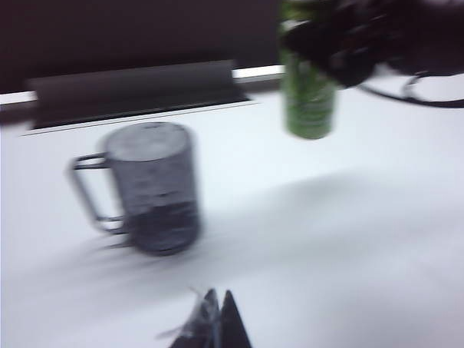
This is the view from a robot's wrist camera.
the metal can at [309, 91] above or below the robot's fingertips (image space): above
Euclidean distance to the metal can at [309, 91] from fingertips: 26.4 cm
